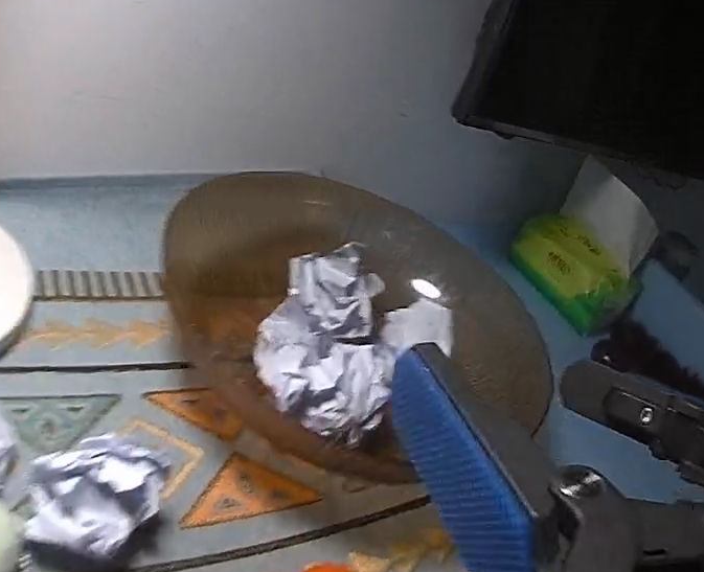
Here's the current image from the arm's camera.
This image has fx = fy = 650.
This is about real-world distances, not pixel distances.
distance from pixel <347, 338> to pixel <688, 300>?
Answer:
17.1 inches
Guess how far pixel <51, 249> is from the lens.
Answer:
16.0 inches
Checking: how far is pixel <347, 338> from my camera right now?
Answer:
16.5 inches
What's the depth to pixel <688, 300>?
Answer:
25.1 inches
